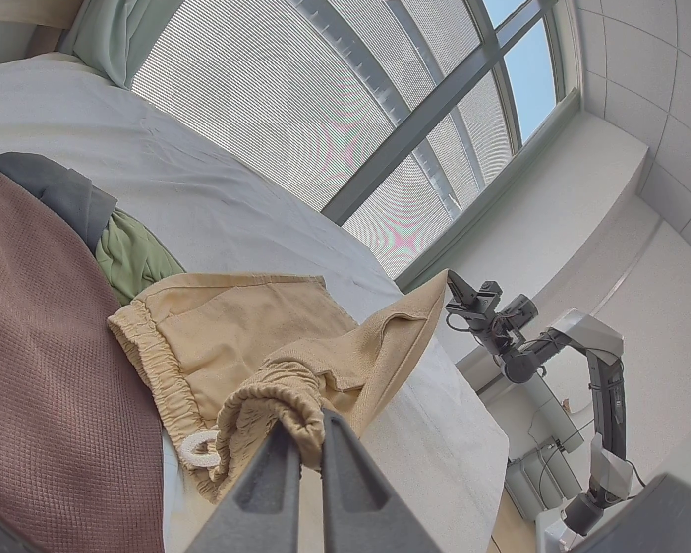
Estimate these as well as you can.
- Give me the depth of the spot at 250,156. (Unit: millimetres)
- ~1130 millimetres.
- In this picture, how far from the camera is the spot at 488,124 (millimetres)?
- ~1706 millimetres.
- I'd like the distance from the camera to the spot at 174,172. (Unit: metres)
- ~0.422 metres.
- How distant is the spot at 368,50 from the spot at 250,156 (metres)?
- ~0.816 metres.
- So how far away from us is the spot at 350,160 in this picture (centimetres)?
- ~147.2 centimetres.
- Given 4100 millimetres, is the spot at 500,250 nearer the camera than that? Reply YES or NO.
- YES.
